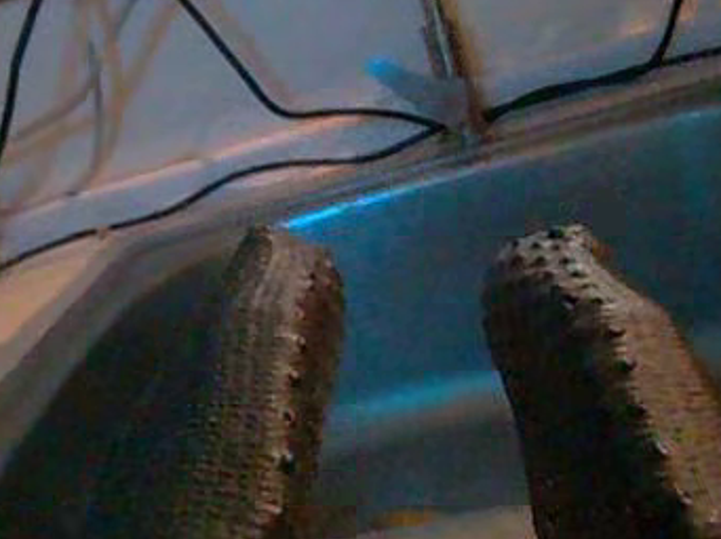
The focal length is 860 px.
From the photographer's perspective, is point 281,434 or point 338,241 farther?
point 338,241

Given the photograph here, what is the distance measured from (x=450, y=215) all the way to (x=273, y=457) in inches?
19.39

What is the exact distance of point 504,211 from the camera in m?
0.548

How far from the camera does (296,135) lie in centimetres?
63.2

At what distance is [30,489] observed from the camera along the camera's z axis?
354 millimetres

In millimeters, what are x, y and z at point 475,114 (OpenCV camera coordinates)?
(77, -105, 571)

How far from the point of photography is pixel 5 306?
22.11 inches

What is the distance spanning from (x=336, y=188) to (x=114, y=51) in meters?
0.194

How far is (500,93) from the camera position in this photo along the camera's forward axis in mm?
614

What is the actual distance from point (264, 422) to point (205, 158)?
59.8 cm

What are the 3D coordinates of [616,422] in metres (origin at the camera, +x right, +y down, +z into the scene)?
(0.021, 0.012, 0.070)

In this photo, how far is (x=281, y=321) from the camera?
81 mm

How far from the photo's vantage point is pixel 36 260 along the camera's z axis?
64.1cm

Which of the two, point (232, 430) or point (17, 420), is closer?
point (232, 430)

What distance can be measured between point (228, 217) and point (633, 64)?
307 mm

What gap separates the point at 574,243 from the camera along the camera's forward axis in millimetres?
98

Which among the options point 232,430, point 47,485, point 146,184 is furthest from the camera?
point 146,184

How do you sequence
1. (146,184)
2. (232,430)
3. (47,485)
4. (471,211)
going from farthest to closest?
(146,184) > (471,211) > (47,485) > (232,430)

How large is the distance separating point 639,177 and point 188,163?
0.330m

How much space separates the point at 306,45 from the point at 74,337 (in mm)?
262

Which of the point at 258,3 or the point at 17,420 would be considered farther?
the point at 258,3

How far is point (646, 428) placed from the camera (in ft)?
0.221

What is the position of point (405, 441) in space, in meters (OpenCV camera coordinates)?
(0.029, 0.111, 0.566)
